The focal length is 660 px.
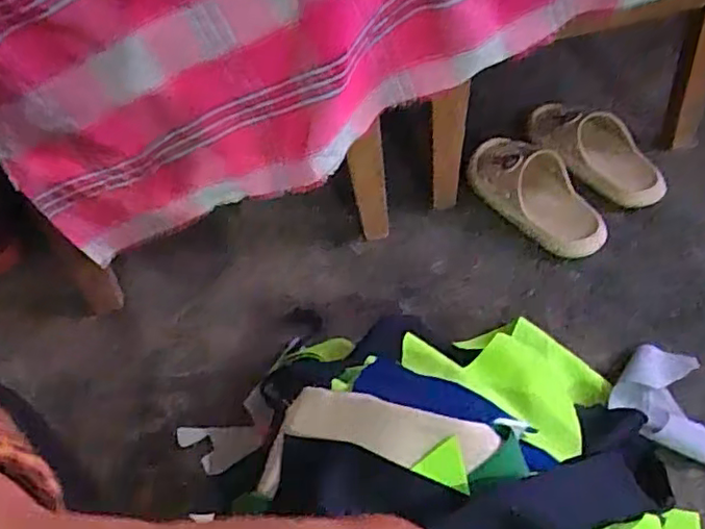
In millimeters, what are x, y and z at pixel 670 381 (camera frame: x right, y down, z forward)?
(331, 122, 689)

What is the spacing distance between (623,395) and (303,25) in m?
0.474

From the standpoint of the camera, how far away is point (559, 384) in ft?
2.116

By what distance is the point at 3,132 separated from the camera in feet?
2.025

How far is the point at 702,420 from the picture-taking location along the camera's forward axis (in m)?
0.643

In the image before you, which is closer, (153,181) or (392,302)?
(153,181)

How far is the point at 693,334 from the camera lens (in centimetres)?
73.0

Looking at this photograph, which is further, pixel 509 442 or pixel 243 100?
pixel 243 100

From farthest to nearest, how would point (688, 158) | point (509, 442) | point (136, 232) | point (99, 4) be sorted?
point (688, 158)
point (136, 232)
point (99, 4)
point (509, 442)

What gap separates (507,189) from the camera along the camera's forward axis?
0.838 metres

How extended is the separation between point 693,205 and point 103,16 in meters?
0.715

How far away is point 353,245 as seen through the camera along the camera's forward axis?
0.874 metres

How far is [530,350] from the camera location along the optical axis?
65.1 cm

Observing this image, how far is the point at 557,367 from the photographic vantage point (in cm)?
66.5

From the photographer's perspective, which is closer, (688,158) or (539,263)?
(539,263)

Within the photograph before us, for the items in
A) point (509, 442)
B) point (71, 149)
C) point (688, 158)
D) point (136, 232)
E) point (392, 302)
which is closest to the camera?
point (509, 442)

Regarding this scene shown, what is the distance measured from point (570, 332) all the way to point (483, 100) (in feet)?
1.473

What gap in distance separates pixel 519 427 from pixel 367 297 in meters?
0.371

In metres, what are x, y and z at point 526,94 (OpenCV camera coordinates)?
(0.274, -0.268, 1.044)

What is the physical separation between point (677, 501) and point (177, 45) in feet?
2.056

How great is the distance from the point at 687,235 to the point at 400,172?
35.7 cm

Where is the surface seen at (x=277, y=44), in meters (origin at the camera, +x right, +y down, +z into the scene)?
(-0.071, -0.209, 0.629)

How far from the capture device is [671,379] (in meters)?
0.690
